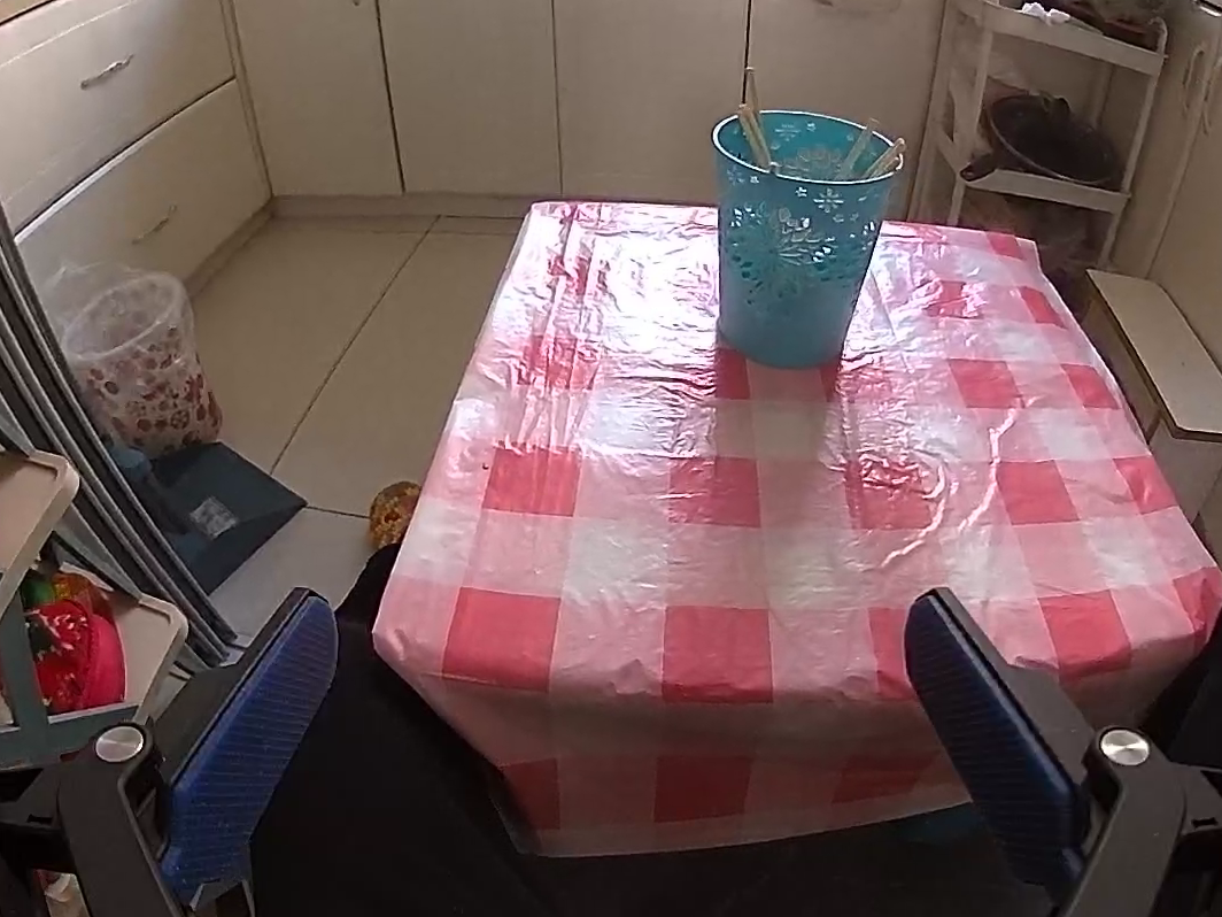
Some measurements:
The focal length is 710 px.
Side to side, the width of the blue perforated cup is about 11.2 cm.
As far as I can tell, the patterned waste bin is 86.0 cm from the camera.
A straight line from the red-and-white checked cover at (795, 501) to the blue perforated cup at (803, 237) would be 16.6 cm long.
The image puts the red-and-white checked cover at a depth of 42.1 cm.
